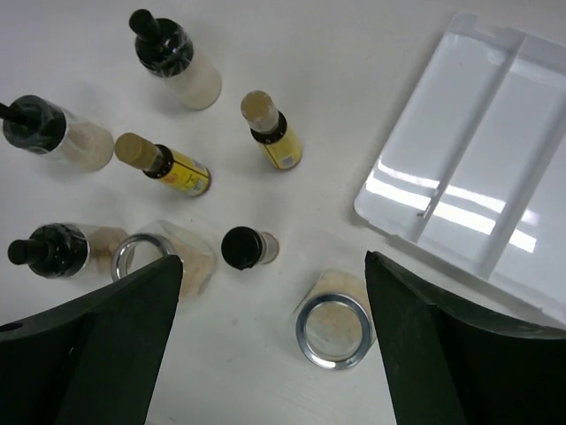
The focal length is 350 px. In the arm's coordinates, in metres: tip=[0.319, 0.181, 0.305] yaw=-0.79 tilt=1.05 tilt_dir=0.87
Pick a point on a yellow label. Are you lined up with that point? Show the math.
Yellow label: at (284, 152)
Where the gripper would land if lowered vertically: (319, 268)
Error right in the image: about -0.028 m
Error up in the image: about 0.122 m
Image right, in the arm's axes = (cos(yaw), sin(yaw)) = (cos(-0.79), sin(-0.79)) = (0.704, -0.710)
Image up, in the arm's axes = (-sin(yaw), cos(yaw)) = (0.710, 0.704)
Move = error right * image right + error up * image up = -0.028 * (0.704, -0.710) + 0.122 * (0.710, 0.704) = (0.067, 0.106) m
Goal = tip + move = (0.319, 0.181) + (0.067, 0.106) = (0.386, 0.287) m
Length of the move = sqrt(0.067^2 + 0.106^2) = 0.125 m
Lined up (within 0.02 m)? 0.125 >= 0.02, so no
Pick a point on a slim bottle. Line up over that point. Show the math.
Slim bottle: at (165, 52)
Where the gripper would land if lowered vertically: (319, 268)
Error right in the image: about -0.142 m
Error up in the image: about 0.219 m
Image right, in the arm's axes = (cos(yaw), sin(yaw)) = (cos(-0.79), sin(-0.79)) = (0.704, -0.710)
Image up, in the arm's axes = (-sin(yaw), cos(yaw)) = (0.710, 0.704)
Move = error right * image right + error up * image up = -0.142 * (0.704, -0.710) + 0.219 * (0.710, 0.704) = (0.056, 0.255) m
Goal = tip + move = (0.319, 0.181) + (0.056, 0.255) = (0.375, 0.436) m
Length of the move = sqrt(0.056^2 + 0.255^2) = 0.261 m
Lined up before moving (within 0.02 m)? 0.261 >= 0.02, so no
